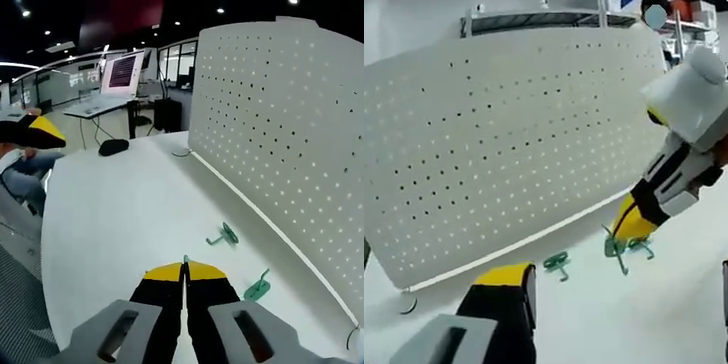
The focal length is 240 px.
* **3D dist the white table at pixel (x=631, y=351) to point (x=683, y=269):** 14.6 cm
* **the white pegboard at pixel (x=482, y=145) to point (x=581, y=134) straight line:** 18.9 cm
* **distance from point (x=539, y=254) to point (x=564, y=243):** 5.0 cm
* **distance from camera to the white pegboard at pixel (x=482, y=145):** 38.7 cm
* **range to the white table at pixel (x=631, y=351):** 21.1 cm
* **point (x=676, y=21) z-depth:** 264.7 cm
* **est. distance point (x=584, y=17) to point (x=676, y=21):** 150.7 cm
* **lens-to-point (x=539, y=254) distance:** 42.5 cm
